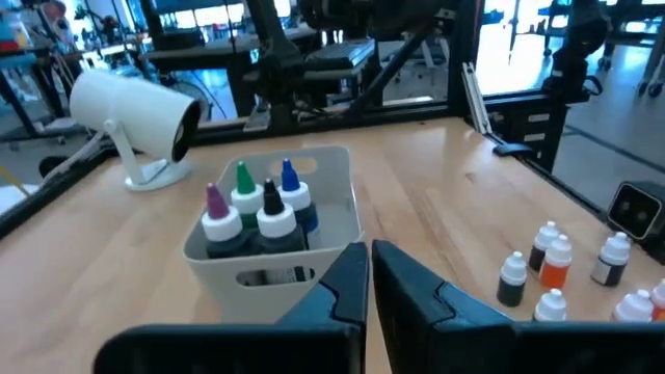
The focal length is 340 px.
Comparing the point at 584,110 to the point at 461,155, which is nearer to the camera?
the point at 461,155

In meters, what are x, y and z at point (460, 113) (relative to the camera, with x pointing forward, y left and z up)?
(0.685, -0.257, 0.157)

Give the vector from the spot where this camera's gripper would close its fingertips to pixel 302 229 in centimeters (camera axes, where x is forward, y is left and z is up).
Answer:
(15.4, 3.5, -1.1)

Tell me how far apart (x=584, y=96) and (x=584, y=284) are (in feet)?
1.92

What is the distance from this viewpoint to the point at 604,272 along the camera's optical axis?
277mm

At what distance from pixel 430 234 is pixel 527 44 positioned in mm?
4362

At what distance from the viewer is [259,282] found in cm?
26.2

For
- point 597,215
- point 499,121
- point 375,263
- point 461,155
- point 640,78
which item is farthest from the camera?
point 640,78

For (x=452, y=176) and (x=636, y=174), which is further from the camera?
(x=636, y=174)

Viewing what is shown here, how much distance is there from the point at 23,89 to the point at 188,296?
4.28 m

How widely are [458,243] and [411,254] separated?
5.2 centimetres

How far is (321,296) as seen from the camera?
6.9cm

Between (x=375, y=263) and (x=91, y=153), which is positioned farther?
(x=91, y=153)

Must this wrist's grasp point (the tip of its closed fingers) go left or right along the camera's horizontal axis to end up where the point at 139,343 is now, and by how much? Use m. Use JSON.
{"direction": "left", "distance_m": 0.031}

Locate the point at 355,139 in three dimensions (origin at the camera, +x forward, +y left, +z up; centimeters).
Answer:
(64.1, -3.9, 9.7)

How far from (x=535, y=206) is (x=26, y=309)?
548mm

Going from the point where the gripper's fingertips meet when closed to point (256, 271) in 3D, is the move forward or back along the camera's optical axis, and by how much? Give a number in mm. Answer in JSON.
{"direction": "forward", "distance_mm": 146}

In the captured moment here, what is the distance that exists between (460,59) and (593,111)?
319.6 cm

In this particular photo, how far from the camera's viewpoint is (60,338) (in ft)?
0.94

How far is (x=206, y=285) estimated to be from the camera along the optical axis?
0.25m

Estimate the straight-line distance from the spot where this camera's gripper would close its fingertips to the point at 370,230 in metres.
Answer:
0.28

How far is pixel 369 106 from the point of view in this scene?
0.73 m

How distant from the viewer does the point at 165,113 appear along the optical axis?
0.48 m

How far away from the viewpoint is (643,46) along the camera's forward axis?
3.28 m

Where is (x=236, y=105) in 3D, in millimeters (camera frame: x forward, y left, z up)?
(1075, 316, 273)

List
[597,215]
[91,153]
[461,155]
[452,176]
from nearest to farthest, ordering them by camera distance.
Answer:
[597,215] < [452,176] < [461,155] < [91,153]

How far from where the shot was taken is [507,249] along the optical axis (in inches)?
13.08
